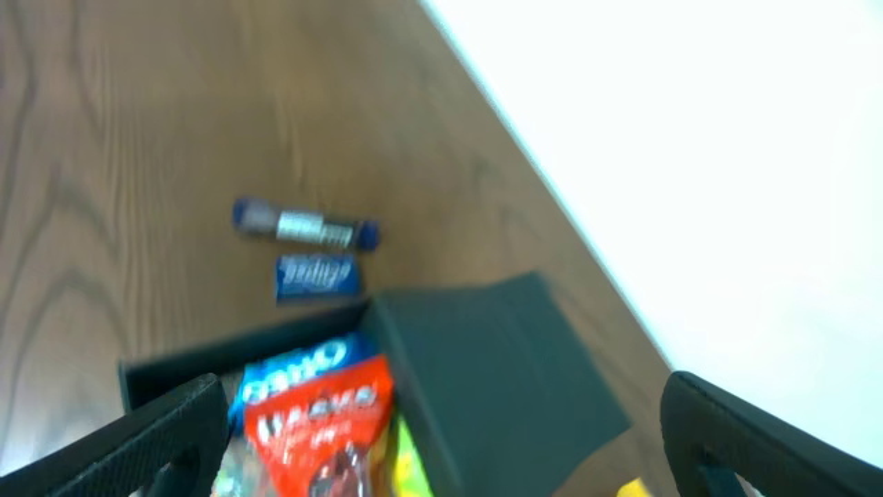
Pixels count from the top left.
- distance from fingertips to the small blue packet @ 318,275 (cm)? Tell me briefly.
- The separation between the fingertips and the small blue packet @ 318,275 measures 35.4cm.
- Along the approach direction, how far is the box @ 511,409 past the fingertips (cm)? Tell me briefly.
- The approach depth from the fingertips to the box @ 511,409 is about 23.4cm.
- Relative to the hand, does the box @ 511,409 fall on the left or right? Tell me briefly.
- The side of the gripper that the box @ 511,409 is on is the right.
